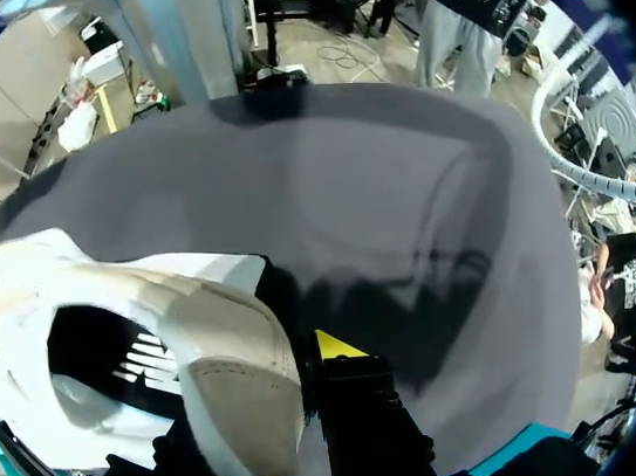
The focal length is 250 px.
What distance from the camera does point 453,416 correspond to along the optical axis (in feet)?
0.737

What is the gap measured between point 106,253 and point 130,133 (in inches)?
7.32

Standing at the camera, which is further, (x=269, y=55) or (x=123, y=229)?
(x=269, y=55)

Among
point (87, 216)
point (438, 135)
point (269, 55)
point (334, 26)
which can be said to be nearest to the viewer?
point (87, 216)

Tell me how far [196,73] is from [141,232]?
485mm

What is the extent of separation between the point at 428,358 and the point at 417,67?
1.518 m

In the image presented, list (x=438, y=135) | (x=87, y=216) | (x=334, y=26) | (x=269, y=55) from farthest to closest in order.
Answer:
(x=334, y=26) → (x=269, y=55) → (x=438, y=135) → (x=87, y=216)

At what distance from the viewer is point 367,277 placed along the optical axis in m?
0.258

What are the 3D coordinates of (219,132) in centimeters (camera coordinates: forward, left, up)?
(28.3, 12.6, 13.8)

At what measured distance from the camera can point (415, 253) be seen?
10.69 inches

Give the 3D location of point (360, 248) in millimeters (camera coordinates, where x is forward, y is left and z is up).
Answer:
(265, -46, -11)

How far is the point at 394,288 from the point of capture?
0.259 m

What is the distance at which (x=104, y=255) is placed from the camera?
227 millimetres

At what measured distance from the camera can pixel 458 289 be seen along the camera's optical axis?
0.267 meters

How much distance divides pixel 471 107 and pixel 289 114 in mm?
351

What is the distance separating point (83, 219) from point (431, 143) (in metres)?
0.516

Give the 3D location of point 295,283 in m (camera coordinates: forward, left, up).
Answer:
(0.249, 0.022, -0.046)

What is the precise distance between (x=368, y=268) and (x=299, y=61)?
1.639 meters

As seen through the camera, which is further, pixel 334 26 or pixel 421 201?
pixel 334 26

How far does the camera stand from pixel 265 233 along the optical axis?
0.258 metres

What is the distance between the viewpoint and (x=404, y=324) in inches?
9.84

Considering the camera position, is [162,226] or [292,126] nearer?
[162,226]

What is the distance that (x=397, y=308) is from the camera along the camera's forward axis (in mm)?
253
